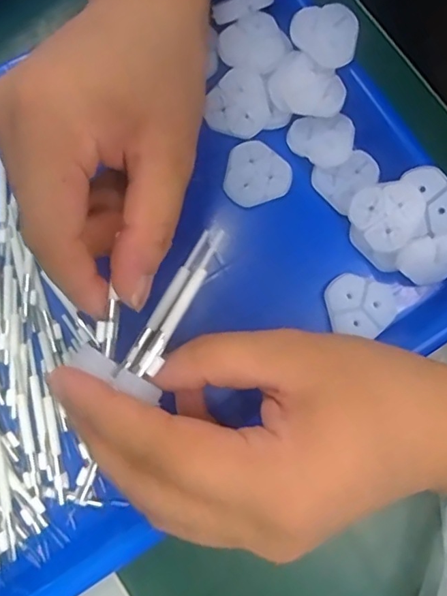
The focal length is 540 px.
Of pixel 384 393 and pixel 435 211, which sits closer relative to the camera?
pixel 384 393

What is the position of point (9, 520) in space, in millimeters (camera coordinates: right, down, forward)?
(-102, 105, 267)

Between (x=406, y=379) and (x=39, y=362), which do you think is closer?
(x=406, y=379)

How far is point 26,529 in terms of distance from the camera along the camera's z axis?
27.4cm

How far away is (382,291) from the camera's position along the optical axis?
0.953 ft

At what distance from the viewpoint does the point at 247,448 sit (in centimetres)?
18.1

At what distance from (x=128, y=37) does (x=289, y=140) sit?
4.93 inches

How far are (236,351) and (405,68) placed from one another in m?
0.246

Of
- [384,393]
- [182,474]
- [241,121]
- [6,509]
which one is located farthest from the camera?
[241,121]

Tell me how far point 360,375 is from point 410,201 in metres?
0.114

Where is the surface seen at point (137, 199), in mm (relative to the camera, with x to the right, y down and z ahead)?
(-33, -39, 209)

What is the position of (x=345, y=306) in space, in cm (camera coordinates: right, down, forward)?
(6.5, 0.4, 29.0)

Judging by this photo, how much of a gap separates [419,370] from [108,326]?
4.93 inches

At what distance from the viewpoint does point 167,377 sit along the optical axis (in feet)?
0.691

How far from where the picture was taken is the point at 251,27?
301 millimetres

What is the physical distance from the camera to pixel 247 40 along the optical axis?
30.0cm

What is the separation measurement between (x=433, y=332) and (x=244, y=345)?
0.118 m

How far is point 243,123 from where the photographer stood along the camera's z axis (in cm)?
29.8

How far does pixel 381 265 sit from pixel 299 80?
111mm

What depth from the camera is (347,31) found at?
28.5cm

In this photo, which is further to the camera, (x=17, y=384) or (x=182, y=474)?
(x=17, y=384)

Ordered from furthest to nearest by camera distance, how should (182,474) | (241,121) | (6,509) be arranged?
1. (241,121)
2. (6,509)
3. (182,474)

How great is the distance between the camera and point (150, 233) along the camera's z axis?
20.9 cm
